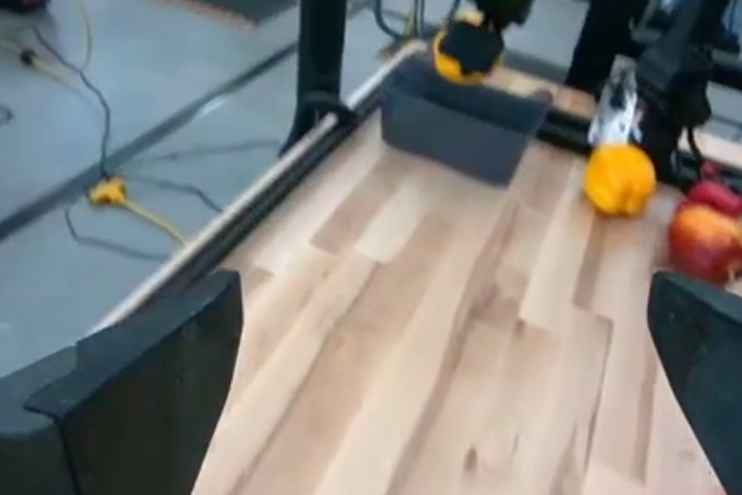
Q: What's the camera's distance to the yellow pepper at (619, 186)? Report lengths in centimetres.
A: Approximately 67.4cm.
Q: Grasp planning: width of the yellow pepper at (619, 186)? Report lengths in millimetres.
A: 78mm or so.
